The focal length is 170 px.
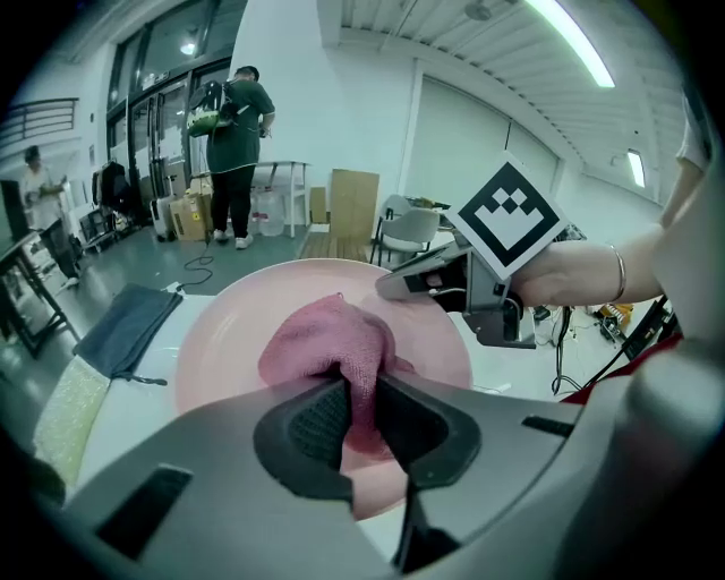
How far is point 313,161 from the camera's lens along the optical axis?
1859 millimetres

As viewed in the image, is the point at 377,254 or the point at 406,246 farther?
the point at 377,254

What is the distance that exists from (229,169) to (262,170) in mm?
852

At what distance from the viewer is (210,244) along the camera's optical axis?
4.664 feet

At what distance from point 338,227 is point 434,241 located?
1321 millimetres

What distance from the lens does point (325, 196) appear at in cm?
212.6

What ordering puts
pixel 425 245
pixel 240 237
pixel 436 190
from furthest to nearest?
pixel 436 190
pixel 425 245
pixel 240 237

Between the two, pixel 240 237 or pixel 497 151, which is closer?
pixel 240 237

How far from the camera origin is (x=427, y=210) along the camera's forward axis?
114.9 cm

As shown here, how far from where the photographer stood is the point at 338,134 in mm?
1712

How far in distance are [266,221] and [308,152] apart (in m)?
1.06

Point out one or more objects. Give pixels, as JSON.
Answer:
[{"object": "pink plate", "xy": [221, 334]}, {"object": "pink cloth", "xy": [323, 341]}]

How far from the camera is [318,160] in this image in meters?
1.86

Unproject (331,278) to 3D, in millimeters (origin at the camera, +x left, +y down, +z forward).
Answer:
(40, -13, 230)

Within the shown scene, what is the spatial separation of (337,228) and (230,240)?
1.37 meters

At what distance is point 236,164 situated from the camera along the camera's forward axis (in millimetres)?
996

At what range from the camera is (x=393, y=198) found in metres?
2.22

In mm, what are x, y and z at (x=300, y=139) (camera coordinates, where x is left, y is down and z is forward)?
(746, -1832, 1677)
